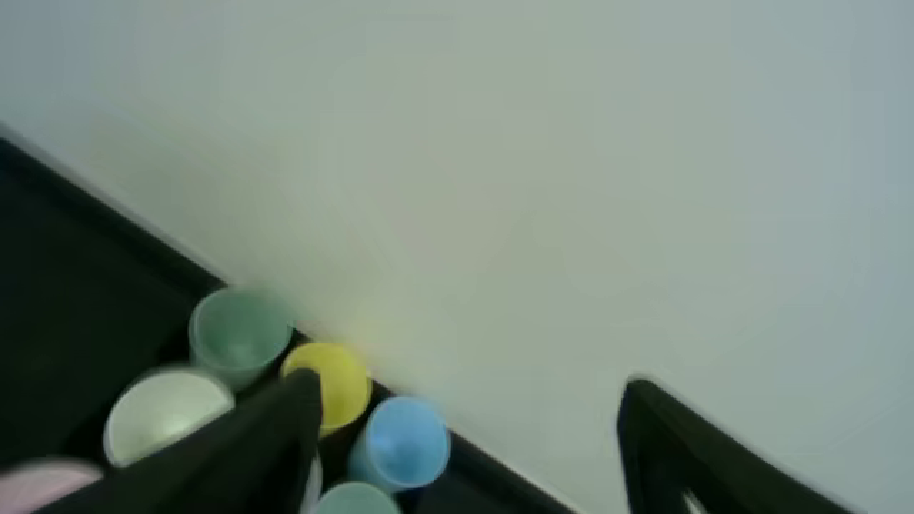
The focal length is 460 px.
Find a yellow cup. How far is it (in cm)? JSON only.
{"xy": [324, 357], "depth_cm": 40.6}
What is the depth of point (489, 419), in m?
0.427
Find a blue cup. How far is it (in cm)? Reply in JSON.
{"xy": [402, 451], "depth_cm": 39.8}
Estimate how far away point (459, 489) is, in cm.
47.6
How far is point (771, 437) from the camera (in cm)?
34.1
